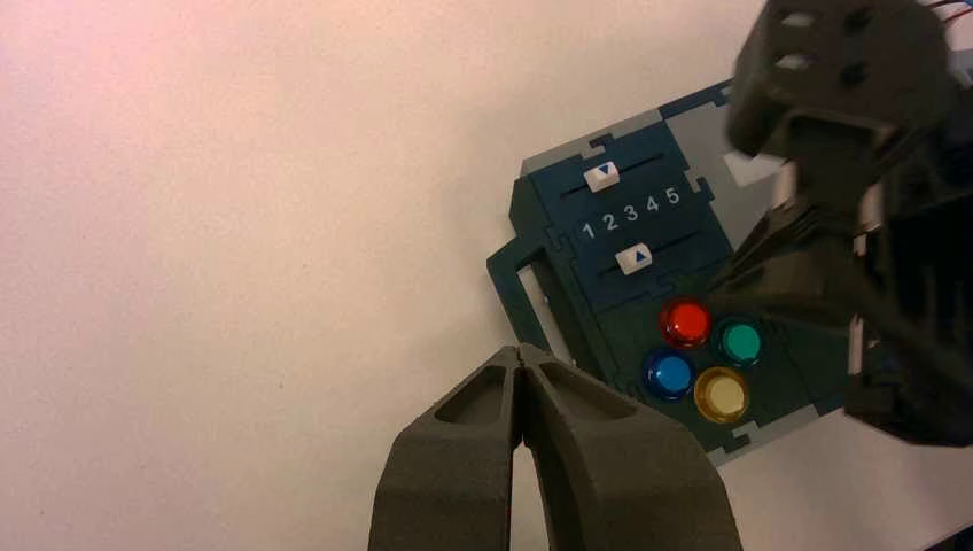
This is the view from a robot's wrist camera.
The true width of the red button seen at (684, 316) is 2.9 centimeters.
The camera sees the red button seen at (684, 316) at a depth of 29.7 centimeters.
